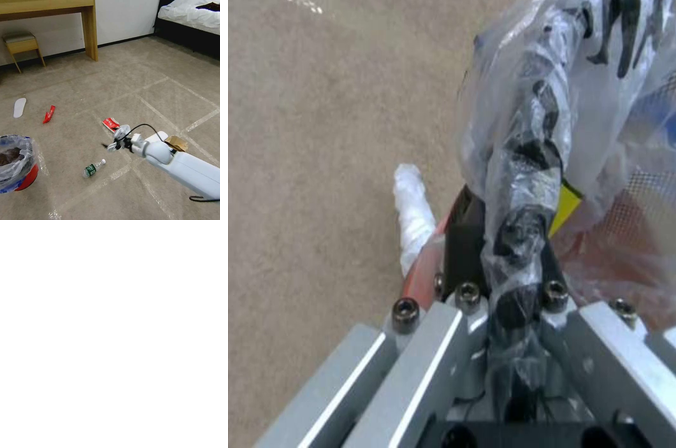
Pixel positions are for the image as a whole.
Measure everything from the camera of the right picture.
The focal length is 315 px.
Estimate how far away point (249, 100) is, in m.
0.466
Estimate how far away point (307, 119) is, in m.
0.485
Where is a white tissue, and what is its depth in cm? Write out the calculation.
Location: (414, 212)
Opposite edges: (398, 220), (434, 217)
Size in the image = √((434 − 398)² + (220 − 217)²) = 36 px
Physical size ≈ 4.9 cm
Depth = focal length × physical size ÷ size in the image = 315 × 4.9 ÷ 36 = 42.9 cm
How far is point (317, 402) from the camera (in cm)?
6.7
